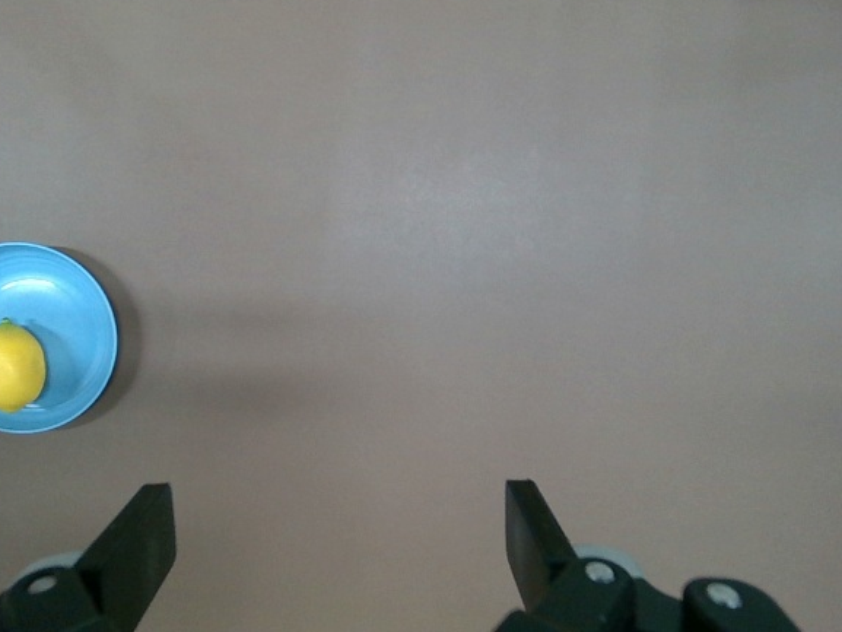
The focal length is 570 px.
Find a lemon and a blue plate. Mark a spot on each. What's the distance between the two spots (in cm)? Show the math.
Lemon: pixel (6, 361), depth ~ 53.3 cm
Blue plate: pixel (26, 282), depth ~ 58.4 cm
Difference in the image plane ~ 7.6 cm
Depth difference = 58.4 - 53.3 = 5.1 cm
Straight-line distance = sqrt(difference in the image plane**2 + depth difference**2) = sqrt(7.6**2 + 5.1**2) = 9.2 cm
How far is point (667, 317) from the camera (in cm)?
61.1
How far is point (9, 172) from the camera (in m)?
0.587
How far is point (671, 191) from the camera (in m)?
0.602
